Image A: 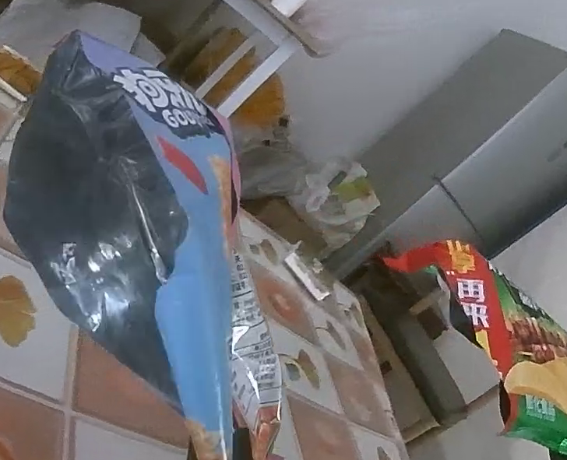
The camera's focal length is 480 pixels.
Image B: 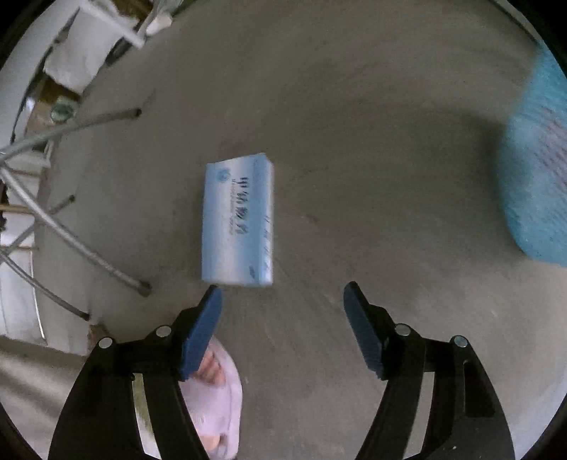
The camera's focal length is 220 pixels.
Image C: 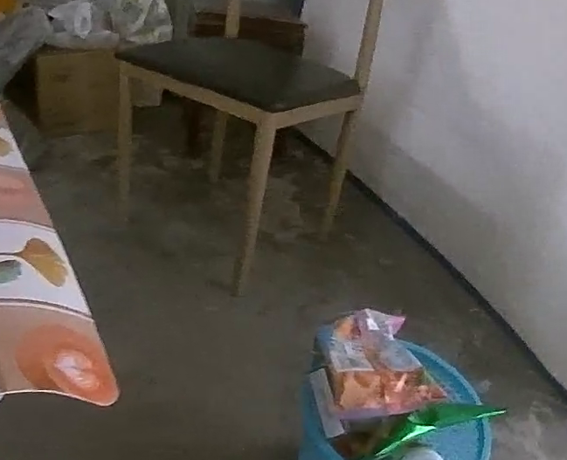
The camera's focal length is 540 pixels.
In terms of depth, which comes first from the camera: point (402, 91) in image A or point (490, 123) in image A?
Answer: Point (490, 123) in image A
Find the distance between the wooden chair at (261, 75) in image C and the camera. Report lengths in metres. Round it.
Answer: 1.0 m
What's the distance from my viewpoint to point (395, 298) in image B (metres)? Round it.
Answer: 0.2 m
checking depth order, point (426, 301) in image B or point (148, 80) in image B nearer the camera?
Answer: Point (426, 301) in image B
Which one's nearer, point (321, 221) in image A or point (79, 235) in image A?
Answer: Point (79, 235) in image A
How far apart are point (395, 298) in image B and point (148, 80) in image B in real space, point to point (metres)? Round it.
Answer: 0.6 m
